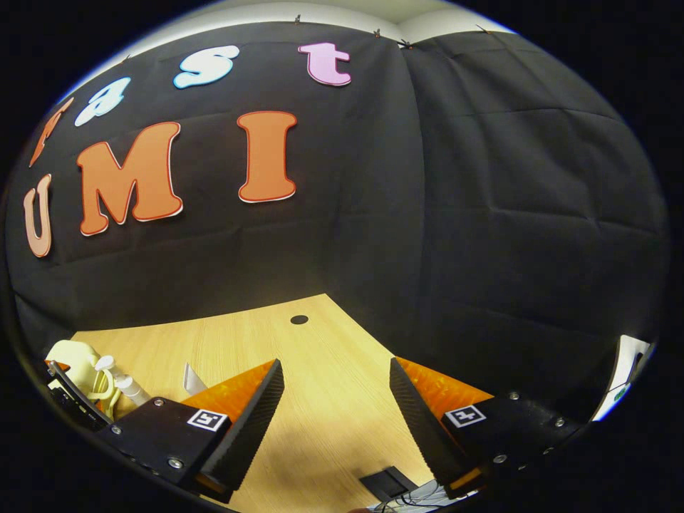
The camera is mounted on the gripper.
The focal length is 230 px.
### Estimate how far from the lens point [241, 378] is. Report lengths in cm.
10.7 centimetres

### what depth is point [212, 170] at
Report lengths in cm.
49.8 centimetres

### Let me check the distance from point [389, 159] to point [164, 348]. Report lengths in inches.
36.8 inches

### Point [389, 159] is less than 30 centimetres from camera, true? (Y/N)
N

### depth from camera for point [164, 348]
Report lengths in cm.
42.8 centimetres

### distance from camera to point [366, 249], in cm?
76.2 centimetres

